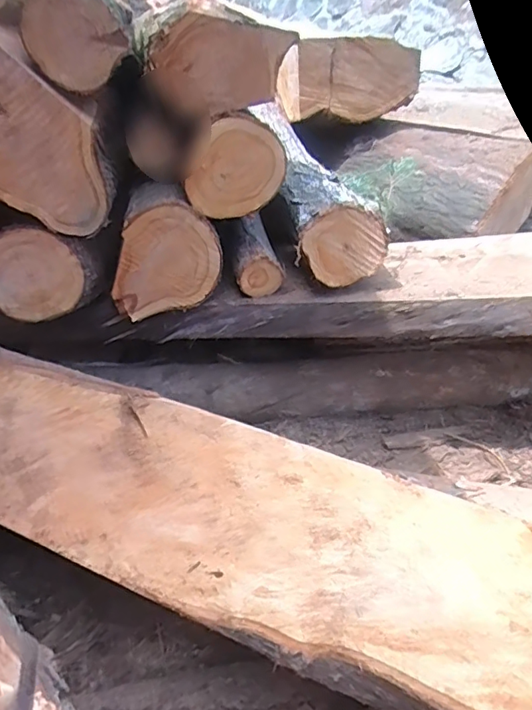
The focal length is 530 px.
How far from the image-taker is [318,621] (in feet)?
2.215

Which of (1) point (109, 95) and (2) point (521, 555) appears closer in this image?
(2) point (521, 555)

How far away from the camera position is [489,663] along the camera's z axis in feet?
2.010

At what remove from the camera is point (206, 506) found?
0.770 meters

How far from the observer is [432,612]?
64.5 cm

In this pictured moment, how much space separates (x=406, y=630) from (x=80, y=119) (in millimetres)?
1031

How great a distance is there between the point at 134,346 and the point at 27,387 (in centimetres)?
61.8

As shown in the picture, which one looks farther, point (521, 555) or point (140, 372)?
point (140, 372)

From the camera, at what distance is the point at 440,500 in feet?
2.314

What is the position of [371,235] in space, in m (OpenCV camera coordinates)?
(0.218, -0.249, 1.090)

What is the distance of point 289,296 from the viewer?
1.191 m

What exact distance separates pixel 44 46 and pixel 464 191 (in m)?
1.043

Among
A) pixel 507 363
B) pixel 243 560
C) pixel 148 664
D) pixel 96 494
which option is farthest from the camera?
pixel 507 363

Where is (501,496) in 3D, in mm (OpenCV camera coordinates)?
(472, 283, 1050)

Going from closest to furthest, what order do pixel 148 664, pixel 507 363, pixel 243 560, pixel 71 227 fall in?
pixel 243 560, pixel 148 664, pixel 71 227, pixel 507 363

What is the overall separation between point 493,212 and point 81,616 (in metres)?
1.329

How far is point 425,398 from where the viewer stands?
1401mm

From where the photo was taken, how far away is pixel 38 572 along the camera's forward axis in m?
1.154

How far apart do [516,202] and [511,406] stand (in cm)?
55.5

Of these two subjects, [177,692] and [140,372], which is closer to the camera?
[177,692]

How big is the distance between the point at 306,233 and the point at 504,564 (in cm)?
69.5

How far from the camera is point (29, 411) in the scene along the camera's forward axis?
0.914 metres

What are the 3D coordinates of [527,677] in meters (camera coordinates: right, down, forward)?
(0.299, 0.369, 0.600)
